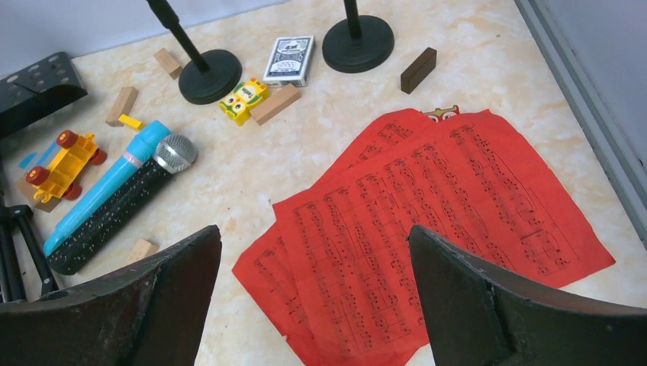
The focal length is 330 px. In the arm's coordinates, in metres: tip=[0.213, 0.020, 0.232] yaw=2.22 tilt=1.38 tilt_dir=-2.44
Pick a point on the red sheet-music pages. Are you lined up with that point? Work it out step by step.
Red sheet-music pages: at (427, 213)
Spot straight below the gripper: (369, 306)
Error right in the picture ≈ 0.071 m
Error up in the picture ≈ 0.093 m
Picture right, in the arm's axes = (cos(yaw), sin(yaw)) = (cos(2.22), sin(2.22)) = (-0.605, 0.797)
Picture up, in the arm's axes = (-sin(yaw), cos(yaw)) = (-0.797, -0.605)
Move = error right * picture right + error up * picture up = 0.071 * (-0.605, 0.797) + 0.093 * (-0.797, -0.605) = (-0.117, 0.000) m
Target = tip + move = (0.213, 0.020) + (-0.117, 0.000) = (0.096, 0.020) m
Distance to move = sqrt((-0.117)^2 + 0.000^2) = 0.117 m
Lined up (within 0.02 m)? 0.117 >= 0.02, so no
